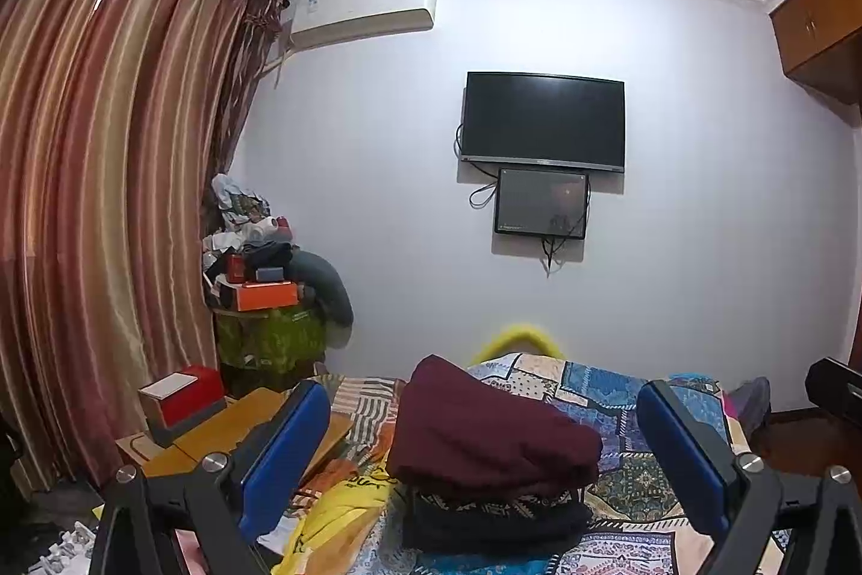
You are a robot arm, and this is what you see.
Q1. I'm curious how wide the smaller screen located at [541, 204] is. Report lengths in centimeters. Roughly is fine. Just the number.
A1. 40

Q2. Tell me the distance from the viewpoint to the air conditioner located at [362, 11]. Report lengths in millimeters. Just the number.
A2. 1439

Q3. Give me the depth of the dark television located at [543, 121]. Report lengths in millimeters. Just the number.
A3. 1505

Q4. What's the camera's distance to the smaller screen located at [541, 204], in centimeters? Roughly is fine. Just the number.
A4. 155

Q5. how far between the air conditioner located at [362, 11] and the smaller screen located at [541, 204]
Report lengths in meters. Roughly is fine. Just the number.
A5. 1.35

